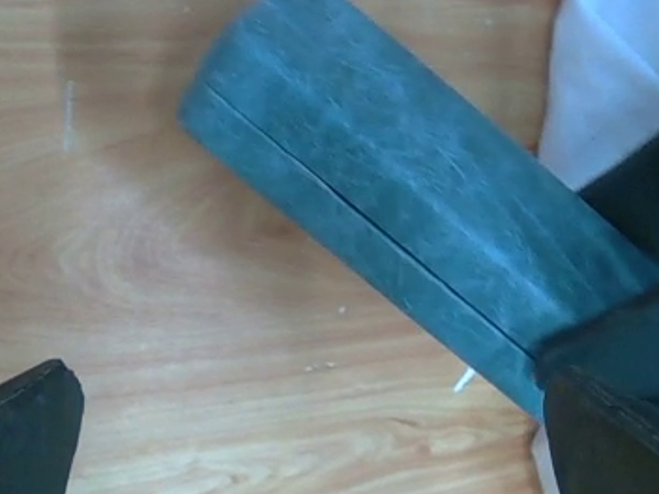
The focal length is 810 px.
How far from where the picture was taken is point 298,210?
21.4 cm

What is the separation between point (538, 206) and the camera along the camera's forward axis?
22.6cm

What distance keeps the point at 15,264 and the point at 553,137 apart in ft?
0.708

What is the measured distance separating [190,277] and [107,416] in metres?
0.054

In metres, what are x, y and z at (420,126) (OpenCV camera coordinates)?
(0.024, -0.032, 0.219)

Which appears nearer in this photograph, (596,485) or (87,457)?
(596,485)

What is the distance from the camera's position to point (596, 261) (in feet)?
0.742

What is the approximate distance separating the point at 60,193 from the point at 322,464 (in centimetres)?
14.5

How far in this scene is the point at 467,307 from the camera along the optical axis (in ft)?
0.704

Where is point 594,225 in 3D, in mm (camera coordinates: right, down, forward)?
(76, -6, 234)

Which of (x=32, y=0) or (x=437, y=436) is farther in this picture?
(x=437, y=436)

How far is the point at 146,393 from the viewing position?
0.273 m

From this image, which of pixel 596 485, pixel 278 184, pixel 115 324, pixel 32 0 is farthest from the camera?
pixel 115 324

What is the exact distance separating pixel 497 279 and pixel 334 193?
4.8 centimetres

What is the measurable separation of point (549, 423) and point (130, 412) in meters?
0.166

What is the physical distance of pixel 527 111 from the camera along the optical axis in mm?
348

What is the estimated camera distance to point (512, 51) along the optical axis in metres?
0.340

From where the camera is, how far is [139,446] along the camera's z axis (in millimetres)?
274

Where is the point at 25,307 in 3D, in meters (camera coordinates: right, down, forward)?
(-0.095, 0.019, 0.249)

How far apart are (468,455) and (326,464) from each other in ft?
0.242

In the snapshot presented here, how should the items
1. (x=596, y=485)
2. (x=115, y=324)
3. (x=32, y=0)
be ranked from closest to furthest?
(x=596, y=485) < (x=32, y=0) < (x=115, y=324)

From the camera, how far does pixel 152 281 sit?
27.0cm

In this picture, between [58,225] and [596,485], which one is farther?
[58,225]
